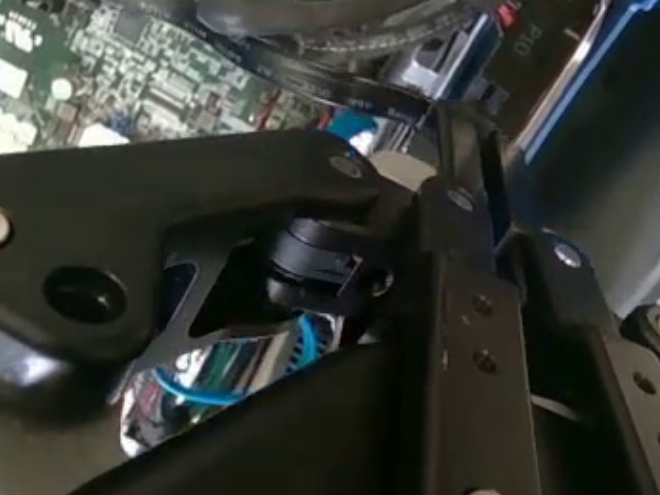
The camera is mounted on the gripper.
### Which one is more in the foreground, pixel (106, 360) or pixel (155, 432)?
pixel (106, 360)

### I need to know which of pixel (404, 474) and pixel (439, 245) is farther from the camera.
pixel (439, 245)

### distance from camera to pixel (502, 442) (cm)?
7.4

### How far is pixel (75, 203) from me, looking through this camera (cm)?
8.5

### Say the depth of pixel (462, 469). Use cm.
7.0

